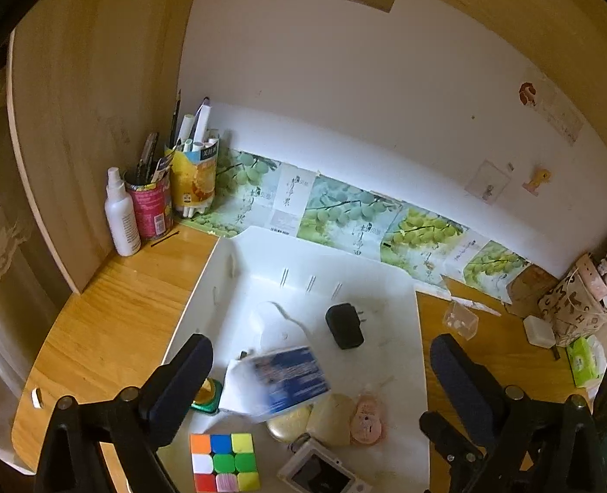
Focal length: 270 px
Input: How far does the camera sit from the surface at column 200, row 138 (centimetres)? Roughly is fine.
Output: 34 cm.
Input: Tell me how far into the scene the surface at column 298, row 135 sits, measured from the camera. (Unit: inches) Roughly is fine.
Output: 15 in.
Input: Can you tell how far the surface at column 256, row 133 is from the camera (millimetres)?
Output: 399 mm.
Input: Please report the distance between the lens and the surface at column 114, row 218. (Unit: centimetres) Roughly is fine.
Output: 28 cm.
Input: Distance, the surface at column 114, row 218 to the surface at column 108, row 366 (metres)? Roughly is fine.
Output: 0.18 m.
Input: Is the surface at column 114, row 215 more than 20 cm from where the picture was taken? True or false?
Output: True.
